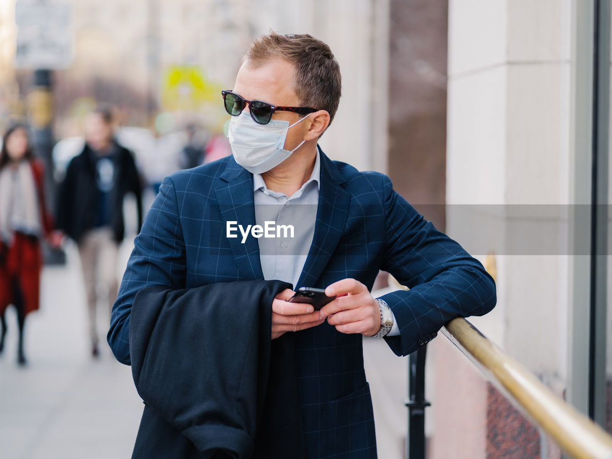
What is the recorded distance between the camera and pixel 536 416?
1.52 metres

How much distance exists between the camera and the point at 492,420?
3.46 m

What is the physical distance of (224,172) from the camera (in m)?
2.17

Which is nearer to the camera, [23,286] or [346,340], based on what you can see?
[346,340]

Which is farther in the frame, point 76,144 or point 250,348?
point 76,144

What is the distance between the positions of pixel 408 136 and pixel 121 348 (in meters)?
6.12

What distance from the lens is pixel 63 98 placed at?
208 ft

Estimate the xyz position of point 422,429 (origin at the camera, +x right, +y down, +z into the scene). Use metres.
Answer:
(0.41, 0.70, 2.88)

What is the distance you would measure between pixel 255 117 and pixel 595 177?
1.75m

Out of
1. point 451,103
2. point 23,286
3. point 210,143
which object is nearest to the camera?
point 451,103

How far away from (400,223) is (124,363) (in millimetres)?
806

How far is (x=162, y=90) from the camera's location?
44632mm

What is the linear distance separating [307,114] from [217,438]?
87 cm

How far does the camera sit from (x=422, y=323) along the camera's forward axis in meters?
2.02

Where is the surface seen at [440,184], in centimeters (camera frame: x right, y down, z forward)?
(128, -42, 783)

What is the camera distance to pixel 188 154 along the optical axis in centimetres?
1598

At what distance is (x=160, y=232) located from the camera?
6.70 feet

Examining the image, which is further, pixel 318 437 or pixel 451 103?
pixel 451 103

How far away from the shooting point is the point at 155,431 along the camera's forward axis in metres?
1.95

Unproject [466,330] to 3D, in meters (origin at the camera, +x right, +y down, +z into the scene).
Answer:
(0.39, 0.25, 2.01)

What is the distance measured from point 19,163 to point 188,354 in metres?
5.84

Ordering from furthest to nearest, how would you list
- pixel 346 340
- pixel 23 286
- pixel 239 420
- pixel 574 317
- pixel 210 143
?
pixel 210 143 > pixel 23 286 > pixel 574 317 > pixel 346 340 > pixel 239 420

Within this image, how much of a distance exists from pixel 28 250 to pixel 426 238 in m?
5.64
